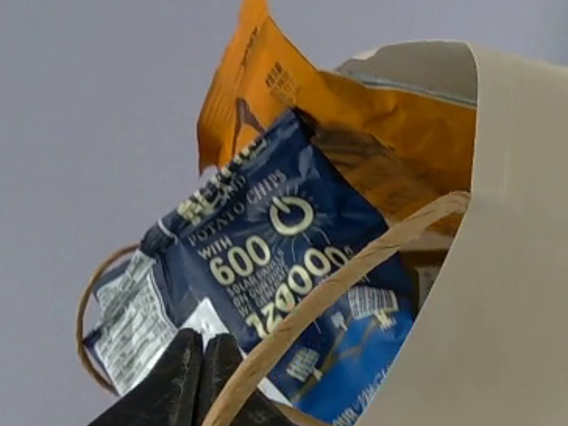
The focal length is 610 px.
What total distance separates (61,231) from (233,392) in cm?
45.2

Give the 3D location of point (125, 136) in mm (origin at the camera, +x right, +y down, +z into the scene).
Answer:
(-135, -65, 518)

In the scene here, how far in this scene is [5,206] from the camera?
49.6 cm

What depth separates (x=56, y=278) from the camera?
0.515m

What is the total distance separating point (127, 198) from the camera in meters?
0.525

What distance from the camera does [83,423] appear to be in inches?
21.03

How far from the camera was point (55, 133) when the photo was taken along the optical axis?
498mm

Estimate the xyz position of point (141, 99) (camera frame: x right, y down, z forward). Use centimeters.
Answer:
(-12.1, -9.6, 51.9)

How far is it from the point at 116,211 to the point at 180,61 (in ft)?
0.459

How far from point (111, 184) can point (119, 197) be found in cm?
1.3

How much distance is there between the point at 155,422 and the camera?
0.085 meters

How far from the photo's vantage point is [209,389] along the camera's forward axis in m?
0.100

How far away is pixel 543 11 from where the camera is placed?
61.3 centimetres

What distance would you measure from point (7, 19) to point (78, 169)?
0.420ft

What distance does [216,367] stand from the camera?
4.39 inches

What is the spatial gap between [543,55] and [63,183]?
0.462 meters

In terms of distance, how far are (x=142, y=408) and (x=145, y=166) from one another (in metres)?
0.451

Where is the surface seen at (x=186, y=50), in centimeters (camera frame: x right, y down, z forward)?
(-8.5, -13.9, 53.4)
